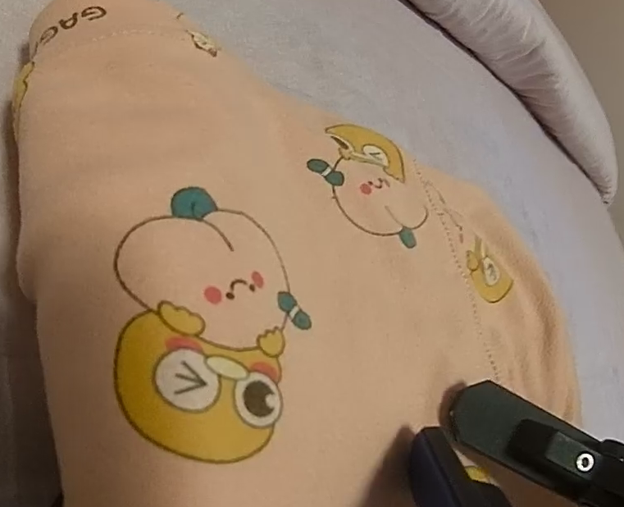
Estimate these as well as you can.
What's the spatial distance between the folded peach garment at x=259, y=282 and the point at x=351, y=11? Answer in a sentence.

It's about 0.251 m.

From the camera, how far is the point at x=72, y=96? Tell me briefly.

0.092 m from the camera.

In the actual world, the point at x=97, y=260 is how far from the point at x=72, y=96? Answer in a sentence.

That's roughly 0.039 m.

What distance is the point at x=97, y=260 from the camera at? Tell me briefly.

Somewhere near 0.077 m.

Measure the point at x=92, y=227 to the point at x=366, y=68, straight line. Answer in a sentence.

The distance is about 0.220 m.

